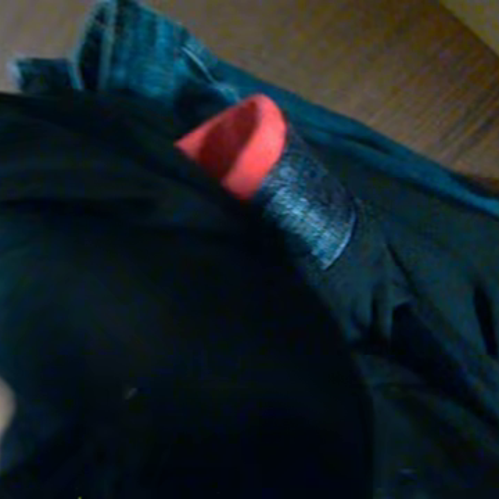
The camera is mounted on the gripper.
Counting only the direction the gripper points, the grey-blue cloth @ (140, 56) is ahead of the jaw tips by 20.1 centimetres.
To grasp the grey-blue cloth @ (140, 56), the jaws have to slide left.
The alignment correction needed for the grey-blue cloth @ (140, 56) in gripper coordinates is 6.7 centimetres left and 6.5 centimetres up.
